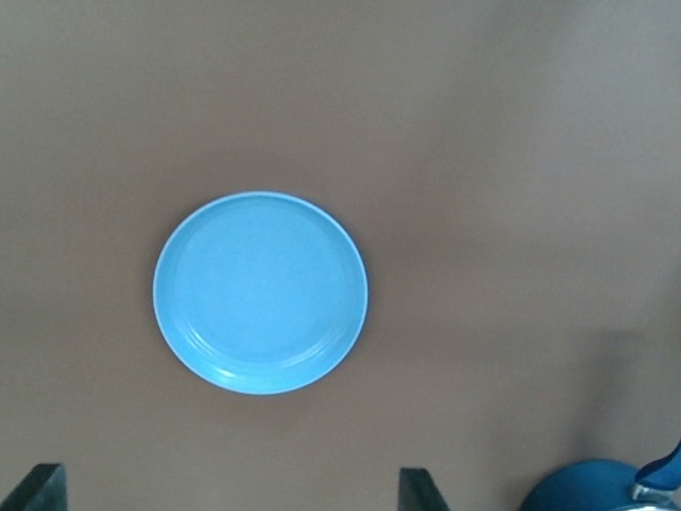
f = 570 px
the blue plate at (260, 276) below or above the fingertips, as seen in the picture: above
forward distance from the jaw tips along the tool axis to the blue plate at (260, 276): 14.9in
